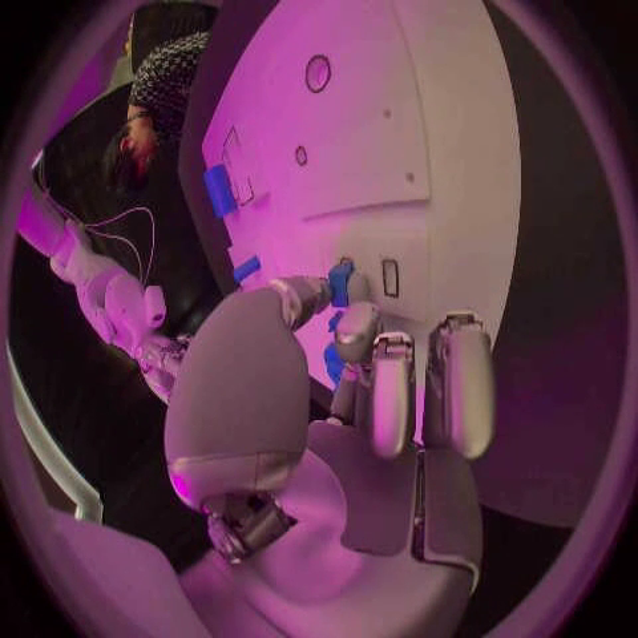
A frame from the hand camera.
Input: Tell me which of the point at 382,142 and the point at 271,192 sits nearer to the lens. Answer in JSON.
Output: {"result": "point at 382,142"}
Input: Tell me which of the point at 445,215 and the point at 358,200 sits nearer to the lens. Answer in JSON.
Output: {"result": "point at 445,215"}
Input: Tell me which of the point at 391,243 and the point at 274,186 sits nearer to the lens. Answer in JSON.
Output: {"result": "point at 391,243"}
Input: Could you estimate how far the point at 456,184 is from the camera, in m? Round it. Answer in JSON.
Output: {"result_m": 0.07}
Input: Please estimate how far the point at 358,200 lies from the point at 382,142. Use m. Round it. Answer in JSON.
Output: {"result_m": 0.03}
